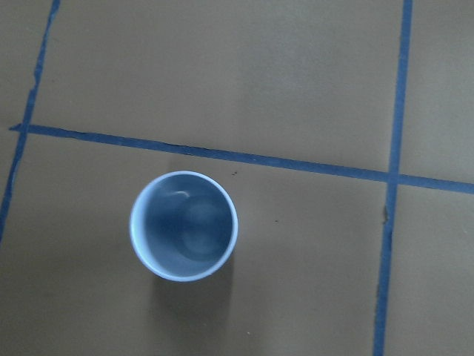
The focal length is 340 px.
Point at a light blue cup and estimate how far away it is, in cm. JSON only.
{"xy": [183, 219], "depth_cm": 33.6}
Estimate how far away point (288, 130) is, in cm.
36.0
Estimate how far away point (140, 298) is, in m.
0.344
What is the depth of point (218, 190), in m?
0.256
